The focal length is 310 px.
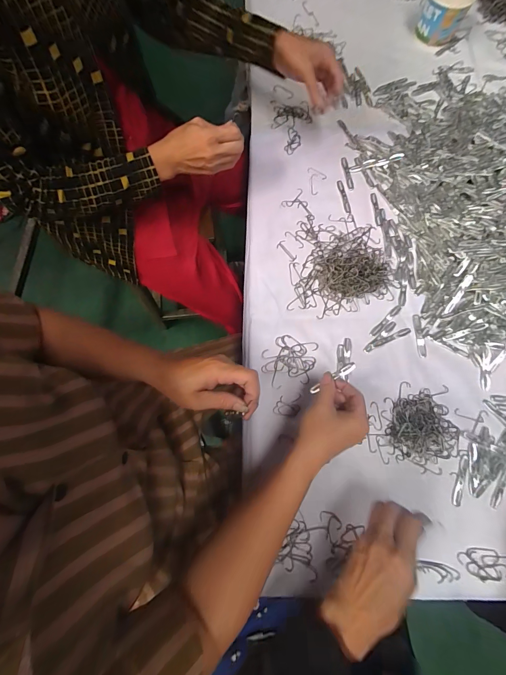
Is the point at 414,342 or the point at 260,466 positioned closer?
the point at 260,466

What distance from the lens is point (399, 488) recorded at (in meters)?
0.437

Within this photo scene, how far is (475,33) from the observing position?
0.669 metres

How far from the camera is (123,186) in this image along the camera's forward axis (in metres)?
0.478

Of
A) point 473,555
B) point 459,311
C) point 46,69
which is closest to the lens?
point 46,69

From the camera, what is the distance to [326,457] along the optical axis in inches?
14.29

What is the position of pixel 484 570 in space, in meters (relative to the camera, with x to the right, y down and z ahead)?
(0.305, 0.306, 0.411)

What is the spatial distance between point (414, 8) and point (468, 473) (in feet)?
3.143

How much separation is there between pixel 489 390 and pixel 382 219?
32.6 cm

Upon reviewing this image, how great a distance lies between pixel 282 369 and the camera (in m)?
0.482

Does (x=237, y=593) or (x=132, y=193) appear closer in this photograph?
(x=237, y=593)

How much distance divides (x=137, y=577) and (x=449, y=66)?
990 mm

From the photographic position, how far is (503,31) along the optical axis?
664mm

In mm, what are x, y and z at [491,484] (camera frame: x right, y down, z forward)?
(335, 207, 439)

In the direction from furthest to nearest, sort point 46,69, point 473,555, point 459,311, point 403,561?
point 459,311 > point 473,555 > point 46,69 > point 403,561

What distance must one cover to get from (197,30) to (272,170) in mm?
241

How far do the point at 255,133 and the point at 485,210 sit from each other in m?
0.429

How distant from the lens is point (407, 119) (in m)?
0.599

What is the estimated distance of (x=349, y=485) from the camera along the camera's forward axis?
439 mm

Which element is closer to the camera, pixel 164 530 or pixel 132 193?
pixel 164 530

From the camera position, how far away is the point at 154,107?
1.906ft

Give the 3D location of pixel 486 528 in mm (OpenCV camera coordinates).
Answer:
(318, 260, 425)

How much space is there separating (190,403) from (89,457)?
106 millimetres
